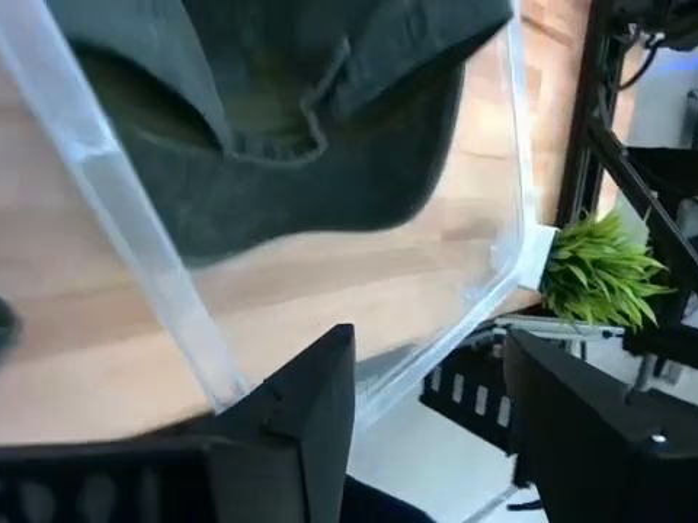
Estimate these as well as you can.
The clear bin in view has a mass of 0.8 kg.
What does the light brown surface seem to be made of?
wood
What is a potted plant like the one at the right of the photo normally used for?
decoration
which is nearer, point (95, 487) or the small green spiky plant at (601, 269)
Point (95, 487)
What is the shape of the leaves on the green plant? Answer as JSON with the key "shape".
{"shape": "long, thin and pointed"}
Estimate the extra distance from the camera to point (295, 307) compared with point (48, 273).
0.104 m
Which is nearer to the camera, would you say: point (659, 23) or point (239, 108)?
Point (239, 108)
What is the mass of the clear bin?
0.8 kg
